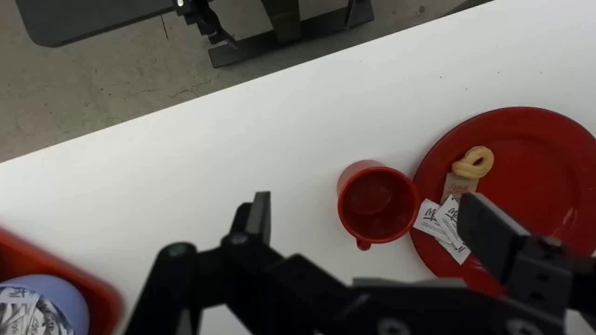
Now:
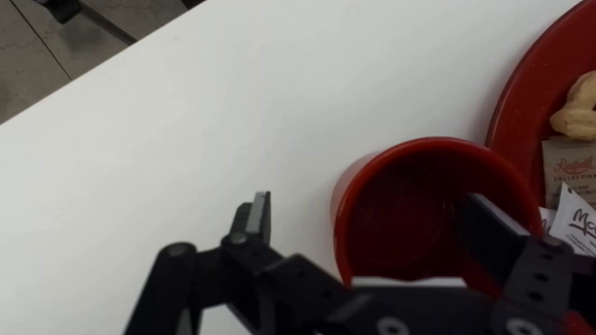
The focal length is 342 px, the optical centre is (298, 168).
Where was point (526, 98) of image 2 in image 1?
[443, 152]
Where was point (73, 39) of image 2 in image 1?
out of view
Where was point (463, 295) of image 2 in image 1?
on the gripper
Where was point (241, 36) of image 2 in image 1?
[315, 85]
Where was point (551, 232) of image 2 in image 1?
[435, 216]
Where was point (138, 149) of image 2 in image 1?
[250, 129]
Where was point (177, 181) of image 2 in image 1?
[266, 149]
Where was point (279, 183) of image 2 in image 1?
[316, 162]
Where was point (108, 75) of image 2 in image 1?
[242, 88]
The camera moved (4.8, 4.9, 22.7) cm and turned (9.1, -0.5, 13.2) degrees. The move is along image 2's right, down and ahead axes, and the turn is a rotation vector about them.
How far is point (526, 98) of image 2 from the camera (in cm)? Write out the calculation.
In image 1: (443, 152)
Lens distortion: small
Without the rotation = (443, 152) rotated by (-9.1, 0.5, -13.2) degrees = (445, 173)
Shift in x = 445 - 526 = -81 px
Pixels from centre = 445 - 298 = 147 px
Depth = (focal length * move right - pixels from centre * move ahead) / shift = (342 * 4.8 - 147 * 22.7) / (-81) = (1641.6 - 3336.9) / (-81) = -1695.3 / (-81) = 20.9 cm
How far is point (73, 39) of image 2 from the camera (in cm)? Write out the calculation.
In image 1: out of view, so can't triangulate
Estimated depth: about 115.5 cm
